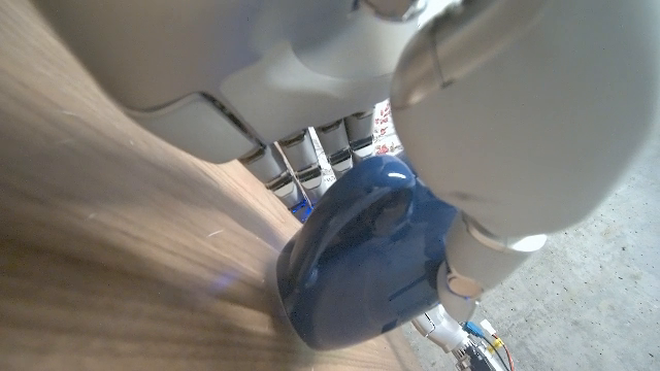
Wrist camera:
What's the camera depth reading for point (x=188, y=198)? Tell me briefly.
Looks like 128 mm.
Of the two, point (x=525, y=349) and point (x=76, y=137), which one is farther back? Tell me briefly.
The more distant is point (x=525, y=349).
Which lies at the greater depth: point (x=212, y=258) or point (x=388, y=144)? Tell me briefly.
Point (x=388, y=144) lies farther out.
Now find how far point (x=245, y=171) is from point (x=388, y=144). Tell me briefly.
~645 mm
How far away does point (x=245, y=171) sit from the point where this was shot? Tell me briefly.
I'd say 245 mm.
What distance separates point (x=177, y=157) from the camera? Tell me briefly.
It's roughly 142 mm from the lens.
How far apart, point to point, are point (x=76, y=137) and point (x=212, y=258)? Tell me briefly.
Just about 70 mm.
